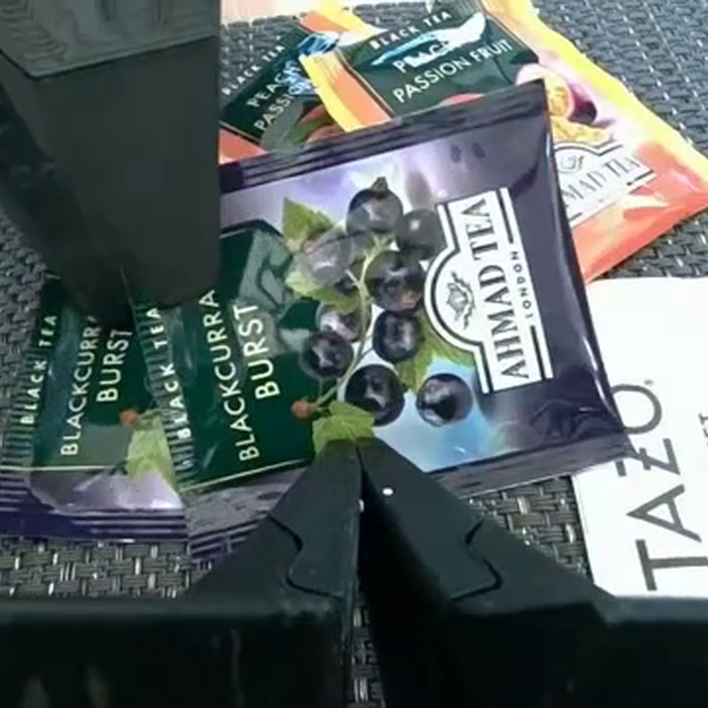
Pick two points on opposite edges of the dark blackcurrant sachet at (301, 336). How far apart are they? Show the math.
True span: about 7.6 cm
Endpoints: (152, 372), (577, 271)
Apparent span = sqrt((577 - 152)^2 + (372 - 271)^2) = 437 px
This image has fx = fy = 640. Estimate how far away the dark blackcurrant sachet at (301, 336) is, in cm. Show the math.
Depth = focal length * true span / apparent span = 640 * 7.6 / 437 = 11.1 cm
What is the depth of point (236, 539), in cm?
10.0
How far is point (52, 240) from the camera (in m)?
0.108
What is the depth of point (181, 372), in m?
0.110
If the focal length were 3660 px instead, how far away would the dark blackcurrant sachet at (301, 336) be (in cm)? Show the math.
Depth = focal length * true span / apparent span = 3660 * 7.6 / 437 = 63.7 cm
